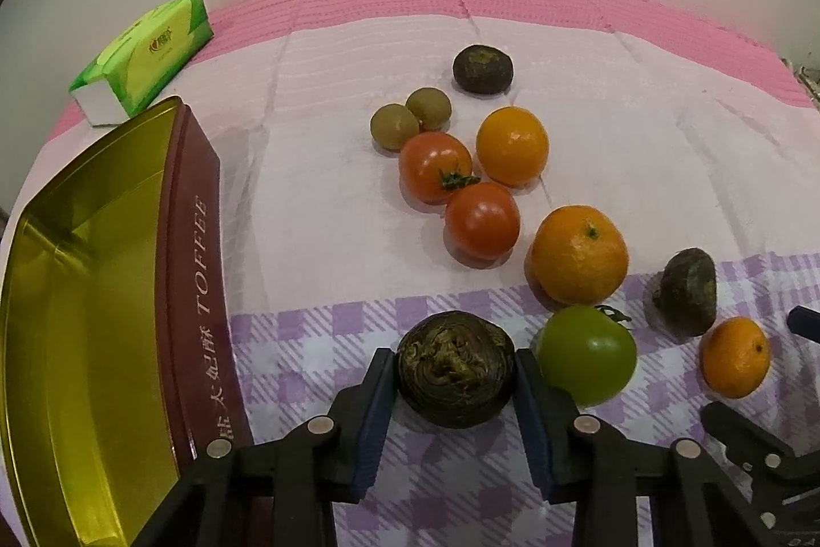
Operator: Which way would a fan aimed from the dark brown wrinkled fruit @ [457, 386] at the green tomato @ [588, 354] push the air, right or left as seen by the camera?
Robot: right
Operator: If I exchange the positions of the dark brown wrinkled fruit @ [457, 386] and the green tomato @ [588, 354], which way does the dark brown wrinkled fruit @ [457, 386] travel in this photo, left or right?
Robot: right
Operator: If a torch held at the camera lights two identical objects, which ends up lit more weakly, the yellow-orange fruit @ [512, 146] or the dark brown wrinkled fruit @ [457, 386]?
Robot: the yellow-orange fruit
Operator: A scanner reads this picture one horizontal line at a time, beginning with the bottom line. Which of the yellow-orange fruit @ [512, 146] or the dark brown wrinkled fruit @ [457, 386] does it reach first?
Robot: the dark brown wrinkled fruit
